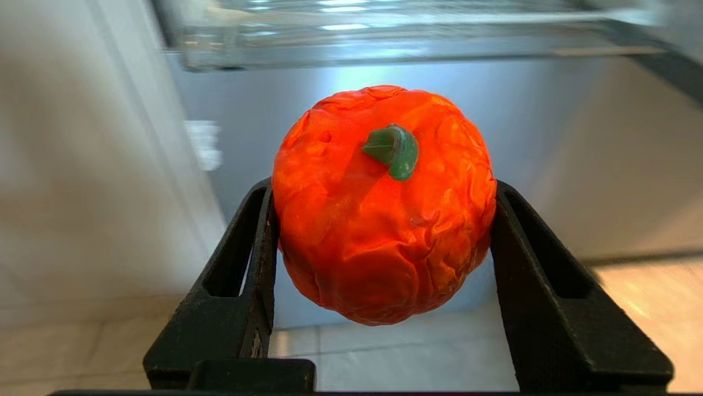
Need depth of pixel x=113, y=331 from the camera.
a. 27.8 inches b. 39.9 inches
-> b.
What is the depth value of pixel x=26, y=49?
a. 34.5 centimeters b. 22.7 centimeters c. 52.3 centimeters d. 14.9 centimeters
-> c.
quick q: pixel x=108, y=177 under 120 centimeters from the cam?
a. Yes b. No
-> a.
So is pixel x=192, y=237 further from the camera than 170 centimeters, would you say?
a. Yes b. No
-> b.
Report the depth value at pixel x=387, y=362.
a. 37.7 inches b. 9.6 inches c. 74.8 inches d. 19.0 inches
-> a.
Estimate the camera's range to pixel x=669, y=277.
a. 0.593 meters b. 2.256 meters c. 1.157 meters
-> c.
